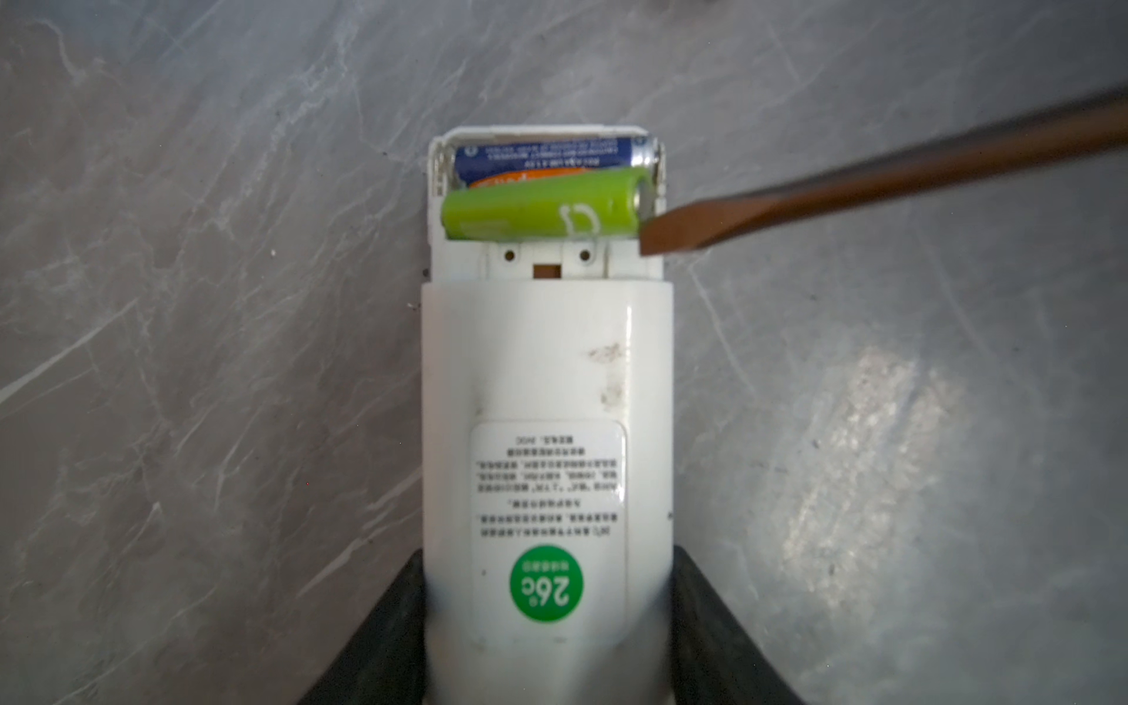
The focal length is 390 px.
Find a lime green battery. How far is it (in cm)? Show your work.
Location: (544, 210)
Edges: (442, 209), (642, 201)
Apparent span = √((642 − 442)² + (209 − 201)²) = 200 px
True span ≈ 4.2 cm
Distance = focal length × true span ÷ apparent span = 390 × 4.2 ÷ 200 = 8.2 cm
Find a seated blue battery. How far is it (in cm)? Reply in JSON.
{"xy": [544, 156], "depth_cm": 8.5}
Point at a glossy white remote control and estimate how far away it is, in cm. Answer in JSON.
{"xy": [547, 366], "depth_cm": 8.0}
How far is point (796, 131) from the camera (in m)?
0.087
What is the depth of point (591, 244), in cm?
8.3
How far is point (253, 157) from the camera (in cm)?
12.7
